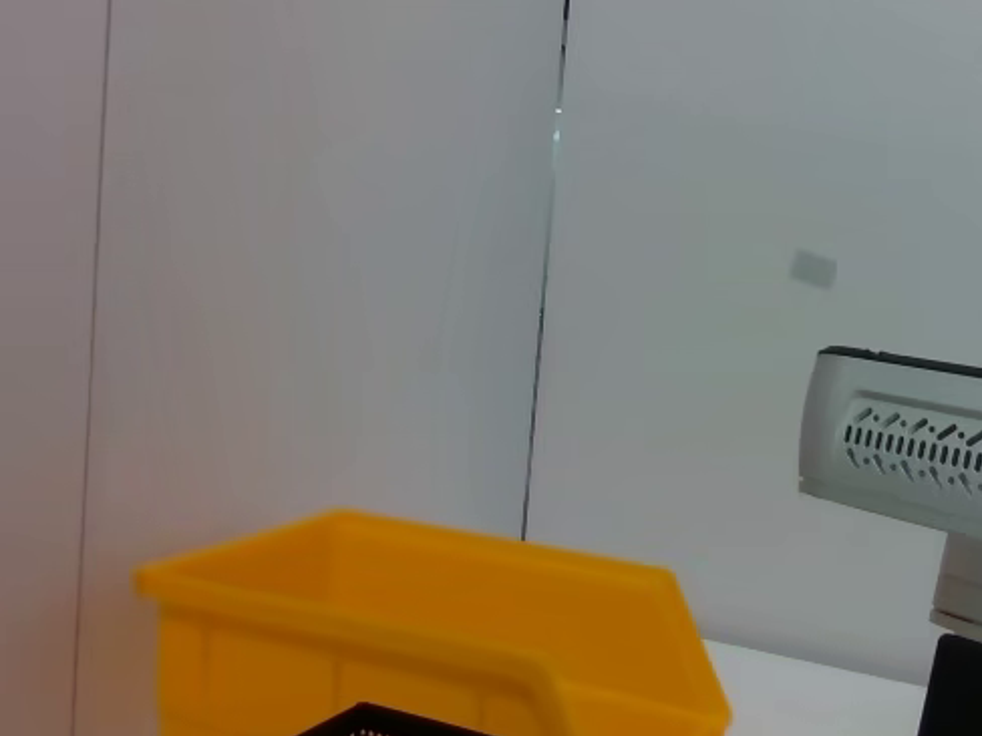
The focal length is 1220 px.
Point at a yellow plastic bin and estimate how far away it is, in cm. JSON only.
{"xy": [391, 590], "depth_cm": 59.7}
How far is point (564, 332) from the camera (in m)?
0.882
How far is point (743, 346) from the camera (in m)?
0.835
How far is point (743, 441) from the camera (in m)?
0.839
